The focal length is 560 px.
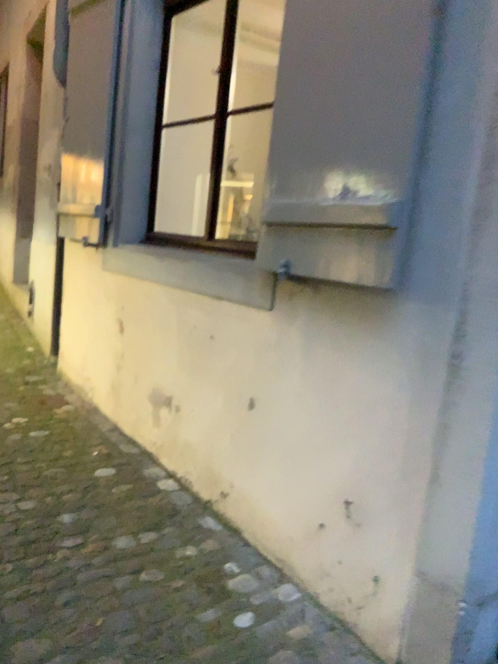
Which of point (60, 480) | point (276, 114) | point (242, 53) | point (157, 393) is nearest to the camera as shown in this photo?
point (276, 114)

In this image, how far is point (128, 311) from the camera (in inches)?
116

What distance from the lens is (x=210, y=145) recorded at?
2.87m

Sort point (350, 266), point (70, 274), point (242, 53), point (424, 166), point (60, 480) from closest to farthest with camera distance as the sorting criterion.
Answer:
point (424, 166)
point (350, 266)
point (60, 480)
point (70, 274)
point (242, 53)

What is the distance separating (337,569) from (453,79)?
1.50 m

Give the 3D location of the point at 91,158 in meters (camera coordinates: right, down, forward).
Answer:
(-0.90, -0.99, 3.19)

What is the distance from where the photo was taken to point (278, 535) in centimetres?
204

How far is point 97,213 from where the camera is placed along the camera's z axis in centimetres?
312

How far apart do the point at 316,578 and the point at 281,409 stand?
1.89ft

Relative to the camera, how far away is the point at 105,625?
1650 millimetres

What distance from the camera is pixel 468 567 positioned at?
1483 mm

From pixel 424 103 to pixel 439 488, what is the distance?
41.2 inches

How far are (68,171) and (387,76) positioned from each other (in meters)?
2.44

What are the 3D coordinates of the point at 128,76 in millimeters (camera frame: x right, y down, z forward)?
(-641, -1359, 2972)

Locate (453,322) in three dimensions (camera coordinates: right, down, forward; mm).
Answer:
(538, -26, 1479)

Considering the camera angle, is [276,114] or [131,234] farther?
[131,234]

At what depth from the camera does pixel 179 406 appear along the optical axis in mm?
2568

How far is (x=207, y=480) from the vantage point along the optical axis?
7.88 feet

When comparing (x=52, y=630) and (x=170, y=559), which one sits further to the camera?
(x=170, y=559)

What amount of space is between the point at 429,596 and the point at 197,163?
2598mm

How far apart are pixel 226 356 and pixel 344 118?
1027 millimetres

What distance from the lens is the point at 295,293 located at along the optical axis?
1947 mm

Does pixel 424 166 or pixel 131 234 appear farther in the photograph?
pixel 131 234
